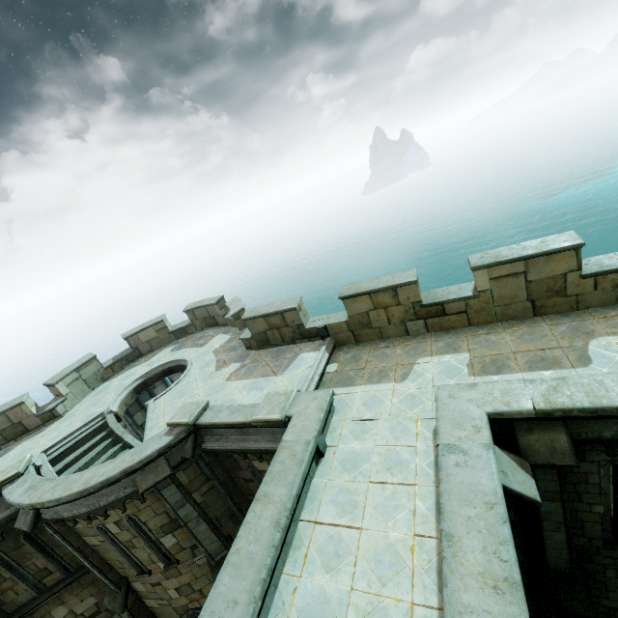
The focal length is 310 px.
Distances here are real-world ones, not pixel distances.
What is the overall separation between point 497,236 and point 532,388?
2990 inches

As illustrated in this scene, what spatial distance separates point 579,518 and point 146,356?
697 inches

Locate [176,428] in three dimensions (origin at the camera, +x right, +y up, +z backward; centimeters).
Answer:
(-388, -349, -904)

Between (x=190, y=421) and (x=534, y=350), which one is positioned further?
(x=190, y=421)

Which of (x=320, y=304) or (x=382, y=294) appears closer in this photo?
(x=382, y=294)

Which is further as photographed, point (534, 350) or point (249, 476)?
point (249, 476)

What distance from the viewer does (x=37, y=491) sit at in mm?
8859

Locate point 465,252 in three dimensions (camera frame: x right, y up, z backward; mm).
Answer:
(37102, 13357, -73062)

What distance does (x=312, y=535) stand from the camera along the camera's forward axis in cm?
534

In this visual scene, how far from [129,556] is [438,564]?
1028cm

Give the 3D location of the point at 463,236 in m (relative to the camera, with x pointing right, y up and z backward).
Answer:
(38.93, 18.31, -77.62)

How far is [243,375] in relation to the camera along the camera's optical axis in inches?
420

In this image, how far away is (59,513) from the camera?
8.67m

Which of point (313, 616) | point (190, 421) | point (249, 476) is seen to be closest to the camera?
point (313, 616)

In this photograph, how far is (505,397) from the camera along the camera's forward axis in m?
5.62

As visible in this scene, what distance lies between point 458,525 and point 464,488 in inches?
21.8

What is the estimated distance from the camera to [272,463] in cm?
632

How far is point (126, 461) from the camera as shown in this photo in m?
8.52

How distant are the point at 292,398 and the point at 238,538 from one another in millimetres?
3291

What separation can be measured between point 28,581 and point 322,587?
43.3 ft

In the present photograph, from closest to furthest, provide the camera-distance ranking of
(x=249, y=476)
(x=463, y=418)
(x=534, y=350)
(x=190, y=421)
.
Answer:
(x=463, y=418), (x=534, y=350), (x=190, y=421), (x=249, y=476)

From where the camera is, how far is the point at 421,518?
4918 mm

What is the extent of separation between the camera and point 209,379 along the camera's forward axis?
37.4 ft
